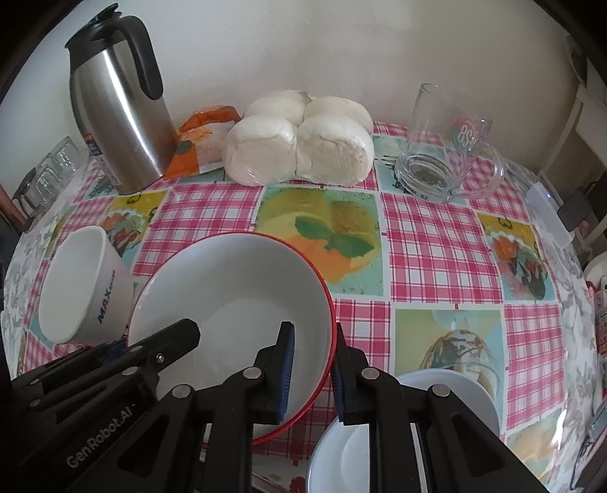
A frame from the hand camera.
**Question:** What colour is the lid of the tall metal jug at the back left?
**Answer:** The jug's lid is black.

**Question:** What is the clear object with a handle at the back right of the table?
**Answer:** It is a glass mug.

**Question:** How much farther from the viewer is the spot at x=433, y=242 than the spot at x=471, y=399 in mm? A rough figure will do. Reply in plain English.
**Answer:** The spot at x=433, y=242 sits 104 millimeters further back.

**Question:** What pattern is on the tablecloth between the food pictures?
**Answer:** It has a pink and white checked pattern between the food pictures.

